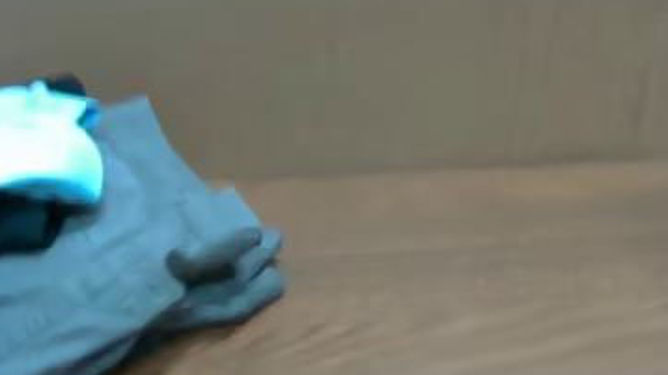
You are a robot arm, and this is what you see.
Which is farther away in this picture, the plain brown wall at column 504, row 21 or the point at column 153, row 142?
It would be the plain brown wall at column 504, row 21.
